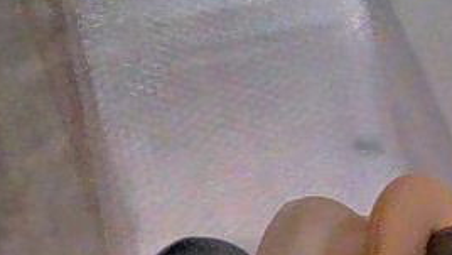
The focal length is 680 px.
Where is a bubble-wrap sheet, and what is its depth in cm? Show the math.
Pixel: (231, 61)
Edge pixels: (95, 110), (379, 59)
Size in the image = sqrt((379 - 95)^2 + (110 - 59)^2) = 289 px
Real size ≈ 28.0 cm
Distance = focal length * real size / size in the image = 680 * 28.0 / 289 = 65.9 cm
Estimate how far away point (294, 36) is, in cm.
66.7
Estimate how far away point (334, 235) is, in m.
0.091
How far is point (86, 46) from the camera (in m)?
0.649
